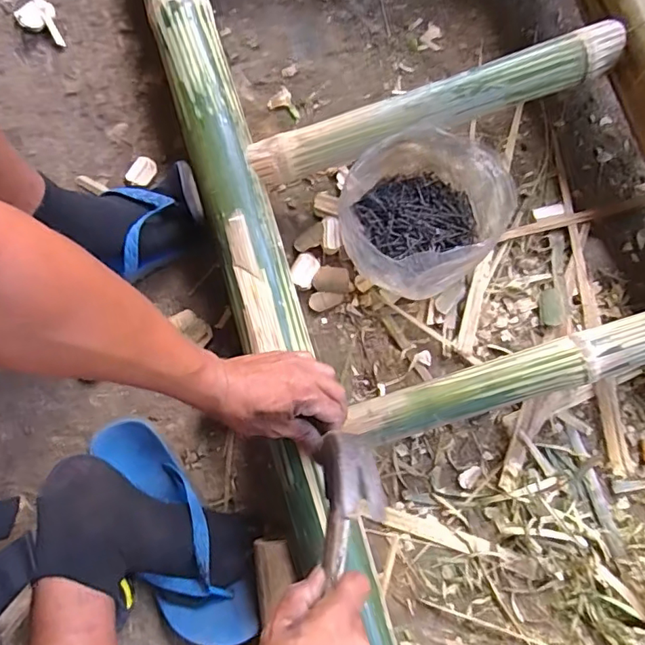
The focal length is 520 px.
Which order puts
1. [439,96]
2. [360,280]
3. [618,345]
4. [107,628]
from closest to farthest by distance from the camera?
[107,628]
[618,345]
[439,96]
[360,280]

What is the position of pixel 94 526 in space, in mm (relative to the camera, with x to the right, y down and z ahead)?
(-210, 188, 482)

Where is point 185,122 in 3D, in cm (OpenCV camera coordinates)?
(-15.1, -21.9, 57.5)

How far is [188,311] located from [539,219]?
17.21 inches

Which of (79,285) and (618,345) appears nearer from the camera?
(79,285)

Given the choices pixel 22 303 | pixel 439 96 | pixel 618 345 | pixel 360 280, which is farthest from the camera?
pixel 360 280

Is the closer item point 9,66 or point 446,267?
point 446,267

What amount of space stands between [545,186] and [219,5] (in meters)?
0.471

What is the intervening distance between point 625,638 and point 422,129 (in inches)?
22.01

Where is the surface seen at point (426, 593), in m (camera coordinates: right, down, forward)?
(0.112, 0.291, 0.562)

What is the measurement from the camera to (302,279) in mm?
622

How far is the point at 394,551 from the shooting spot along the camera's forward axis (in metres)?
0.559

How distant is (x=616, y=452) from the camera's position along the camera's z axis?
1.861 ft

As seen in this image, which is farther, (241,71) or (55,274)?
(241,71)

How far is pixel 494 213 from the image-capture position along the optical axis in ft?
1.911

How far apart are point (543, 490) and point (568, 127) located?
1.467 ft

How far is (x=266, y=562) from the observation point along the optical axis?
531 millimetres

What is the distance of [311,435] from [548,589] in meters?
0.317

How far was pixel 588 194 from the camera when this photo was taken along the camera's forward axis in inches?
25.18

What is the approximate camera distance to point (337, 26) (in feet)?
2.213

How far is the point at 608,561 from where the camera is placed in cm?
56.0

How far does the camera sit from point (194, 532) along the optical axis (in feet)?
1.728

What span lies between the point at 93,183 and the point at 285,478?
0.425 metres
